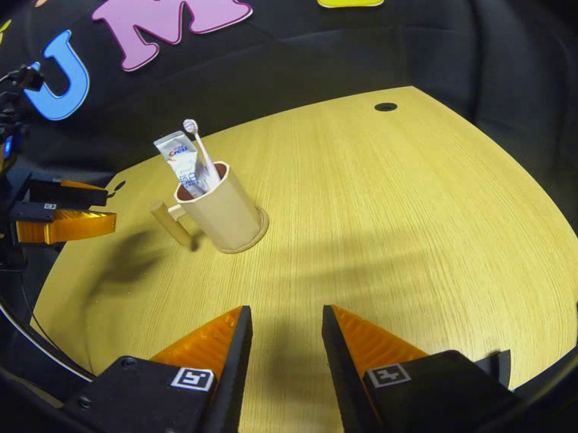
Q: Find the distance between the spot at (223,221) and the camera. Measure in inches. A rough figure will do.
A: 11 in
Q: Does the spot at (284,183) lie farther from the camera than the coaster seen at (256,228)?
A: yes
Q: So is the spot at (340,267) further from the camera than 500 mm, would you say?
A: no
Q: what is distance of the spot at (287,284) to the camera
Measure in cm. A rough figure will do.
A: 25 cm
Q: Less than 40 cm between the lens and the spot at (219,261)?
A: yes
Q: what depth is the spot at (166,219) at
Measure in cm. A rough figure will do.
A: 28 cm
